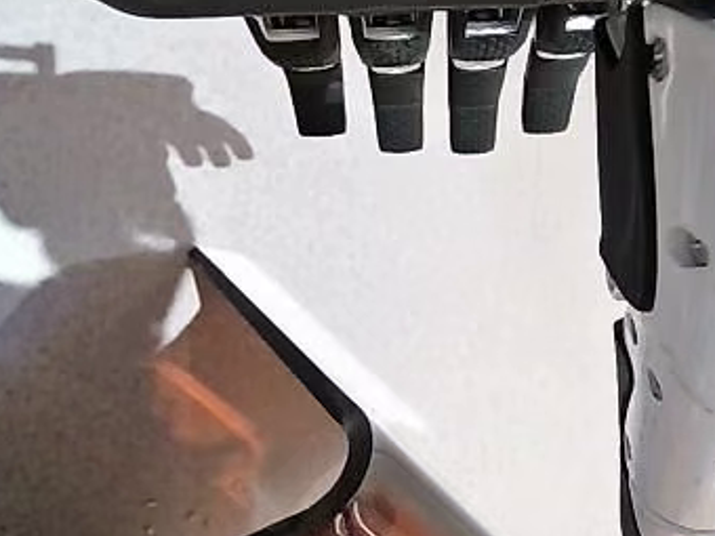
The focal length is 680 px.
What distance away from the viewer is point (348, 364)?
647mm

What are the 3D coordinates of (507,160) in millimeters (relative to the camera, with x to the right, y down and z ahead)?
(164, -118, 721)

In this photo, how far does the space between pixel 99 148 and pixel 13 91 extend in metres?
0.07

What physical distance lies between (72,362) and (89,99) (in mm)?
191

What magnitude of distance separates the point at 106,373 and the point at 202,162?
174 millimetres

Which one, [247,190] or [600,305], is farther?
[600,305]

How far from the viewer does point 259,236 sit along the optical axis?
591mm

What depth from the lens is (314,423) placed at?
28.4 centimetres

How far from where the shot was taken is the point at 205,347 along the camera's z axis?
0.57m

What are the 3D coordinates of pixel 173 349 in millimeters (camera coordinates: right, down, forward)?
(-142, 61, 562)

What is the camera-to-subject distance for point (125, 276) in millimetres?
538

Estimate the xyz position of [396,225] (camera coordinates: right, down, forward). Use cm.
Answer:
(3.9, -4.3, 66.1)

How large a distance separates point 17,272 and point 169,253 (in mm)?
102

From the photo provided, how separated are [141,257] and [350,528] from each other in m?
0.36

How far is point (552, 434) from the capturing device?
790 mm

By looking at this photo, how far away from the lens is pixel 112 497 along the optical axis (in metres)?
0.55

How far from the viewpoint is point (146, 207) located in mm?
541

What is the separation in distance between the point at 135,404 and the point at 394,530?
35.3 centimetres

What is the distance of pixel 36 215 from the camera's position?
0.51 metres

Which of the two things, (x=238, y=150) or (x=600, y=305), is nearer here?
(x=238, y=150)
